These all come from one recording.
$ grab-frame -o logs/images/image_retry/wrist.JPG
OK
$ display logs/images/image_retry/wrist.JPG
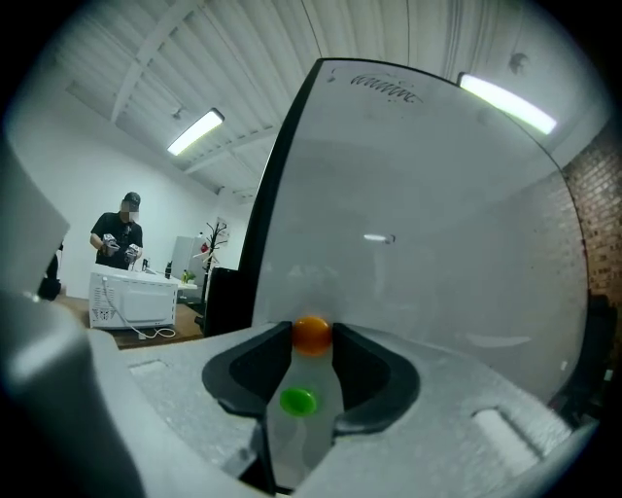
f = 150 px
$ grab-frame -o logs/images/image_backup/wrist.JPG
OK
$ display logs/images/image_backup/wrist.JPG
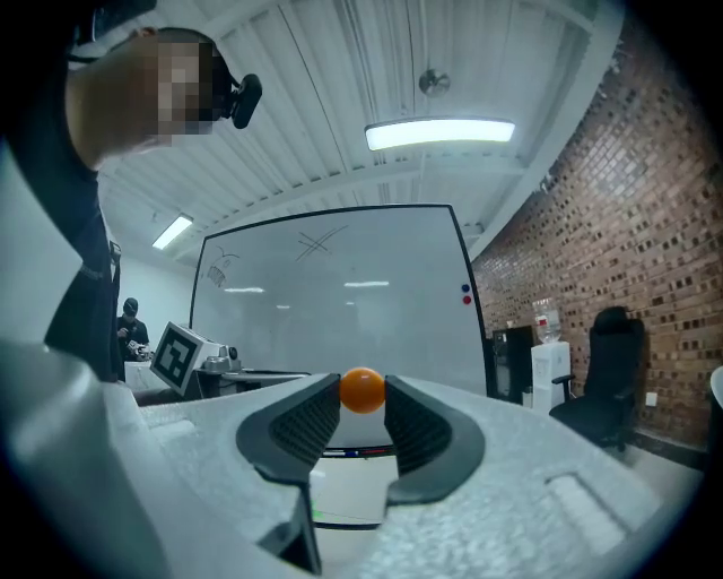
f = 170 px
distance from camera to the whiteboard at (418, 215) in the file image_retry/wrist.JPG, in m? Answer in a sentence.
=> Along the camera's viewing axis, the whiteboard at (418, 215) in the file image_retry/wrist.JPG is 0.099 m out.
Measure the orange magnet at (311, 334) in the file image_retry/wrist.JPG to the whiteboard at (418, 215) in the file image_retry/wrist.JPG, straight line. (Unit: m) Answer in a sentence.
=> Measured in 3D, the distance from the orange magnet at (311, 334) in the file image_retry/wrist.JPG to the whiteboard at (418, 215) in the file image_retry/wrist.JPG is 0.120 m.
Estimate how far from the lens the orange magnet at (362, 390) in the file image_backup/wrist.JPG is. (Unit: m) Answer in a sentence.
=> The orange magnet at (362, 390) in the file image_backup/wrist.JPG lies at roughly 0.098 m from the camera.
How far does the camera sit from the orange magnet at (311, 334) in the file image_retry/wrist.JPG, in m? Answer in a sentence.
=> Looking through the camera, the orange magnet at (311, 334) in the file image_retry/wrist.JPG is about 0.095 m away.
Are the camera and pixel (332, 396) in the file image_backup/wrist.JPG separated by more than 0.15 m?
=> No.
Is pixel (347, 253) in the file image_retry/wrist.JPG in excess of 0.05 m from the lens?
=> Yes.
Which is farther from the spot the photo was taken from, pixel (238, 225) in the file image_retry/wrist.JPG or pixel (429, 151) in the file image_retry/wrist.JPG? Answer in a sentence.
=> From the camera's viewpoint, the farther of pixel (238, 225) in the file image_retry/wrist.JPG and pixel (429, 151) in the file image_retry/wrist.JPG is pixel (238, 225) in the file image_retry/wrist.JPG.
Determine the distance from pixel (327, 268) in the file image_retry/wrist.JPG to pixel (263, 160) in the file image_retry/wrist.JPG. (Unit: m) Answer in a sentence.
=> A string stretched from pixel (327, 268) in the file image_retry/wrist.JPG to pixel (263, 160) in the file image_retry/wrist.JPG would measure 2.672 m.
